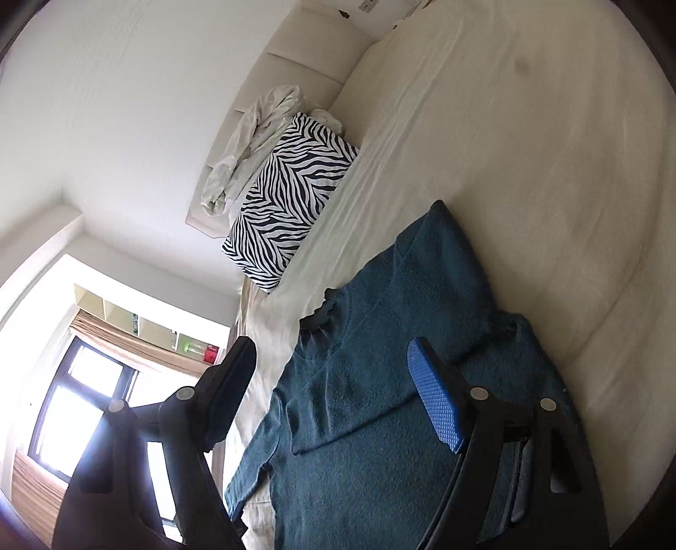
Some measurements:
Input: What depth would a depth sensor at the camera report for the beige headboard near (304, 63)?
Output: 1372 mm
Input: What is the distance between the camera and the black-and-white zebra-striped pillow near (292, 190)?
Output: 736 mm
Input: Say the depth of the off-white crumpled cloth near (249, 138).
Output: 814 mm
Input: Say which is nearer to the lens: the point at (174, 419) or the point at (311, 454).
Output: the point at (174, 419)
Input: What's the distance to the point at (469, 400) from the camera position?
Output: 68 mm
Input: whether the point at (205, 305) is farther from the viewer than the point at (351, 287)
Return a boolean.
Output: true
